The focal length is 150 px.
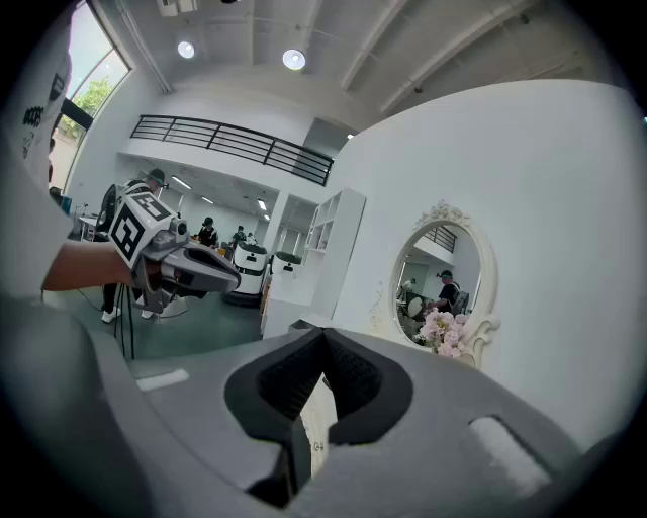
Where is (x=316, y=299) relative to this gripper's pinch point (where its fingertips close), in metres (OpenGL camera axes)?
(-0.051, -0.369, -1.240)

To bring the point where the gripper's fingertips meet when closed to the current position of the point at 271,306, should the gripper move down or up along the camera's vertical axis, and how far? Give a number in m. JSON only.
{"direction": "down", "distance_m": 0.393}

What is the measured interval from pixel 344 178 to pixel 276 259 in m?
1.787

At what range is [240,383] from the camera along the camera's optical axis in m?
0.039

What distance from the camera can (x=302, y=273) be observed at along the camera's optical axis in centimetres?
204.5

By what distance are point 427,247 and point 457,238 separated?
16.8 centimetres

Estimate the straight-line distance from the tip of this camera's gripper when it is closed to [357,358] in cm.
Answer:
4.8

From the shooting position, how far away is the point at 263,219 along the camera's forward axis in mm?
5244

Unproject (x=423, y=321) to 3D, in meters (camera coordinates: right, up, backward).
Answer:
(0.459, -0.313, -0.598)

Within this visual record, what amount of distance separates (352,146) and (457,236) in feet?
8.627

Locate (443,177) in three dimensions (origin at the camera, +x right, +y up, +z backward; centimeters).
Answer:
(59.5, 37.6, -59.8)

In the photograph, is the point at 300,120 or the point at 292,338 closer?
the point at 292,338

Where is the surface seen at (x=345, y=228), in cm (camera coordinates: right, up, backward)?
(20.2, 23.2, -138.6)

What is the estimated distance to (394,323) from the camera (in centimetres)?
71.4

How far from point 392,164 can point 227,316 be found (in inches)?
104.20

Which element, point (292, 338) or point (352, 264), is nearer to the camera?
point (292, 338)

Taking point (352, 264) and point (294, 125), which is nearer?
point (352, 264)

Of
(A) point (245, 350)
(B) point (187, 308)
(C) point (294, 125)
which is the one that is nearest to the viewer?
(A) point (245, 350)

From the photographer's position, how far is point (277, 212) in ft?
10.697

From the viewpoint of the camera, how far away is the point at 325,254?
1349 mm

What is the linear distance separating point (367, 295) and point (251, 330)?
1.602m

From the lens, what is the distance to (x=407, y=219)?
0.805 meters

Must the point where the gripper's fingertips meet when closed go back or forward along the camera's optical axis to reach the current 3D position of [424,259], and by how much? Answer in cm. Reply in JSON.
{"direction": "forward", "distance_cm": 58.6}

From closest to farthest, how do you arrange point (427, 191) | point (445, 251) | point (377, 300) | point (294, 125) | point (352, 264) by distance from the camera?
point (445, 251)
point (427, 191)
point (377, 300)
point (352, 264)
point (294, 125)

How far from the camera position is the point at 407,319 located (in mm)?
680

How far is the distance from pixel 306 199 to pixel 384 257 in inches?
114.74

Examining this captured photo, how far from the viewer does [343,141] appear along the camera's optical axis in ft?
12.354
